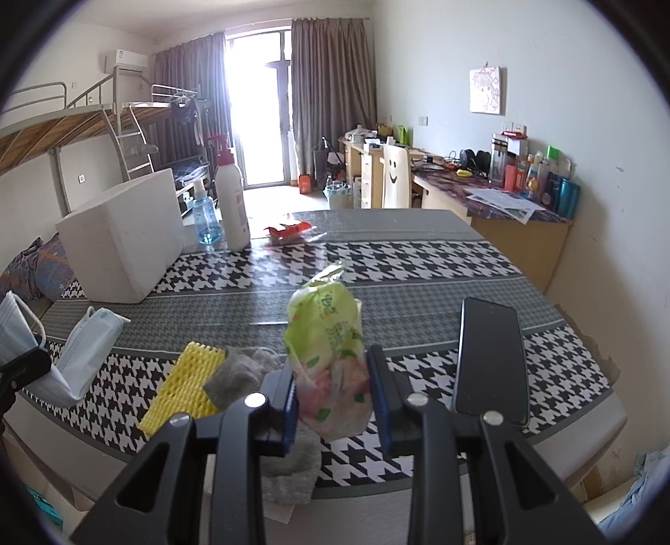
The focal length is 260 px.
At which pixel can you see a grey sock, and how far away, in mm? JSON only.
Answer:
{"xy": [242, 374], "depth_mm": 178}

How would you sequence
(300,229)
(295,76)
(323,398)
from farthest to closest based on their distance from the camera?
(295,76) > (300,229) > (323,398)

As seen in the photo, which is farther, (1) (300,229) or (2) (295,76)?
(2) (295,76)

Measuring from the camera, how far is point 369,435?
170 millimetres

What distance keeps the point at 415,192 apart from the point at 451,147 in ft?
2.93

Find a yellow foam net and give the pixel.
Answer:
[183, 386]

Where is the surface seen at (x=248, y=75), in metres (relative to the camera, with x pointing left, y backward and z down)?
(1.283, -2.660, -3.074)

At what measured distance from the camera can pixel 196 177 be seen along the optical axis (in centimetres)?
281.9

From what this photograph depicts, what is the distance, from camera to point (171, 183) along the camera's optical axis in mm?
352

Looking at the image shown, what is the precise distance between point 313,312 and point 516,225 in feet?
2.55

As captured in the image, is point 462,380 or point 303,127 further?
point 303,127

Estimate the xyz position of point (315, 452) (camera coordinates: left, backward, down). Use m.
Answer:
(0.013, -0.148, 0.114)

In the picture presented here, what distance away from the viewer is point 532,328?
0.25 m

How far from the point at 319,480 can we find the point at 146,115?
3333 mm

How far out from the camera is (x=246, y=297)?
0.31m

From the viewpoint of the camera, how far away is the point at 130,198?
25.7cm

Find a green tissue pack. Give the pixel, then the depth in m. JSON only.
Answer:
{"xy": [327, 331], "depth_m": 0.105}

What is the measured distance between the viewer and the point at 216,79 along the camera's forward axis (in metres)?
2.48

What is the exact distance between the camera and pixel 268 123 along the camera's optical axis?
3.16 m

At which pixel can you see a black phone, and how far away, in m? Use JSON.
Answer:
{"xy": [490, 356], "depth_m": 0.206}
